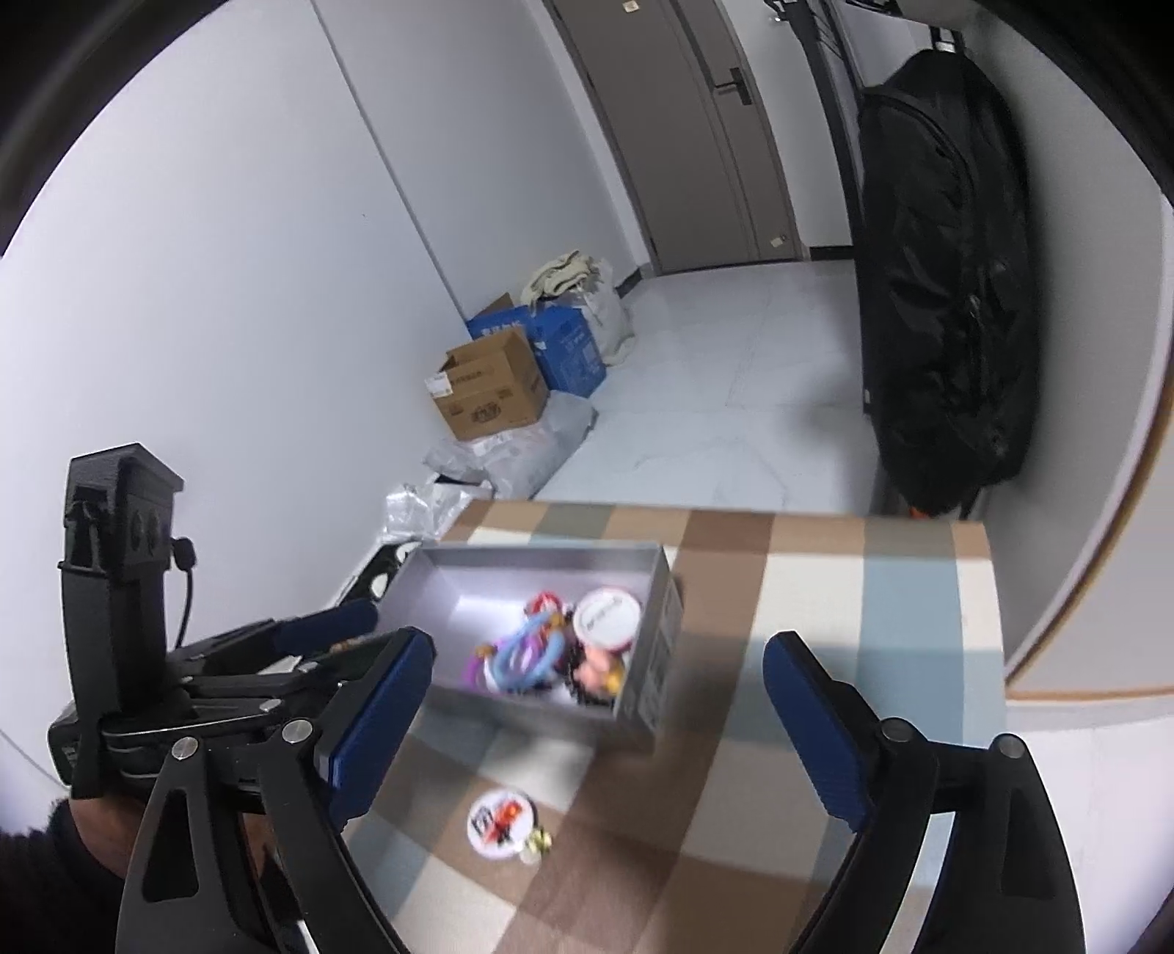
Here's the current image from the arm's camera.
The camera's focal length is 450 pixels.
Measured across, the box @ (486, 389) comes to 29.1 cm.
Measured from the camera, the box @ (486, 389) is 111.3 cm away.
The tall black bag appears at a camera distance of 23.2 cm.
